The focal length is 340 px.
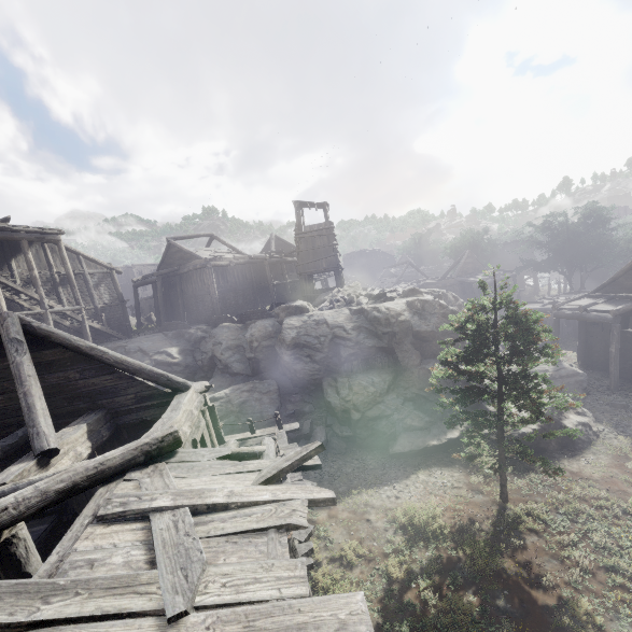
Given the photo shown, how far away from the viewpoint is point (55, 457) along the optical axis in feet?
26.0

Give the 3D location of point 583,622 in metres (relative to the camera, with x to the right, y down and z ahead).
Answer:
(6.27, 7.21, 7.78)

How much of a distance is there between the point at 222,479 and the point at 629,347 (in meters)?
25.1

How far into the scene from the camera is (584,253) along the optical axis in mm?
41463

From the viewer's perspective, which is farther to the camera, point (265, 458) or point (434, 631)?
point (434, 631)

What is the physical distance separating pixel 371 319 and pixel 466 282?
27.6m

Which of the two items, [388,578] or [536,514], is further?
[536,514]

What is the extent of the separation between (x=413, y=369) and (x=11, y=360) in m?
15.8

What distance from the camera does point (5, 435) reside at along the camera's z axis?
10159mm

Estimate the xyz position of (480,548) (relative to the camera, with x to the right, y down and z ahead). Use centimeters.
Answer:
(502, 709, 1022)

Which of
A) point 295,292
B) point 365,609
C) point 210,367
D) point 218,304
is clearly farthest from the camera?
point 295,292

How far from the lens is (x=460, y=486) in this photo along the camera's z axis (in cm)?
1312

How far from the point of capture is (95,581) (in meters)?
3.66

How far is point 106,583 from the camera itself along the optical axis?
3.65 m

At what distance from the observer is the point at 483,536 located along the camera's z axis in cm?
1062

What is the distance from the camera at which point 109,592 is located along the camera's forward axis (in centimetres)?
353

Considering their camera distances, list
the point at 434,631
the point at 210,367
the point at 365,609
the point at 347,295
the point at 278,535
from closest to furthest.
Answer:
the point at 365,609, the point at 278,535, the point at 434,631, the point at 347,295, the point at 210,367

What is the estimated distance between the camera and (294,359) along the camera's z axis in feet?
66.4

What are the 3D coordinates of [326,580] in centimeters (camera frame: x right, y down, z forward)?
(32, 749, 961)

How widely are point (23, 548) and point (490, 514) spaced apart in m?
12.7

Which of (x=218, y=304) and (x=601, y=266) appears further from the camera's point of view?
(x=601, y=266)

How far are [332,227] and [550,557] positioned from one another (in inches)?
986

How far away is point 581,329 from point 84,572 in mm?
28855
